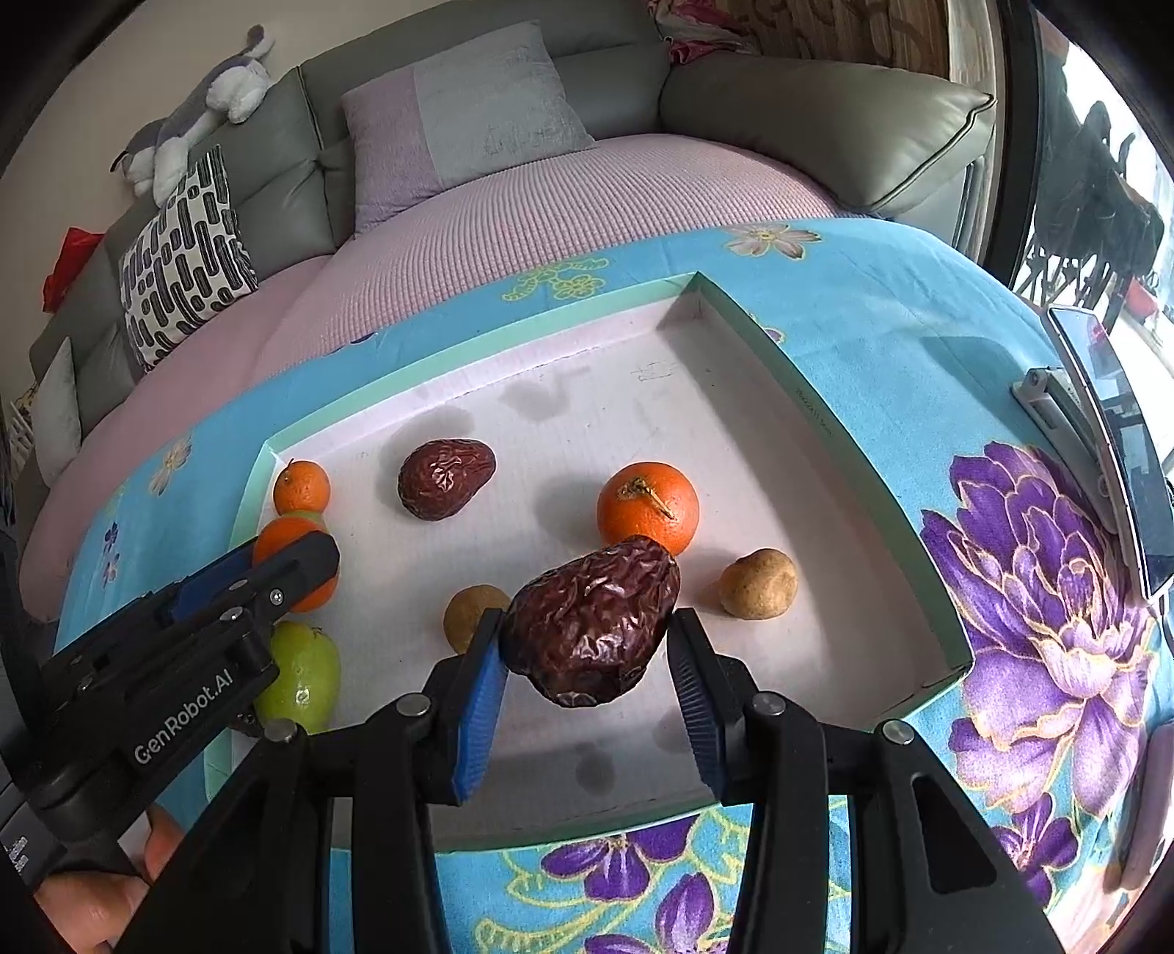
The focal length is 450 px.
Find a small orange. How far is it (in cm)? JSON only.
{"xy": [646, 498], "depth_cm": 14.1}
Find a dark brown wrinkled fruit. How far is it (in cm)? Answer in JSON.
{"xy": [585, 627], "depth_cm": 10.0}
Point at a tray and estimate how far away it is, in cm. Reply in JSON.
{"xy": [577, 392], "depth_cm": 22.0}
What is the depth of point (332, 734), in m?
0.07
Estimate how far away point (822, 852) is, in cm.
4.0
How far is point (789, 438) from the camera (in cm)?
17.4
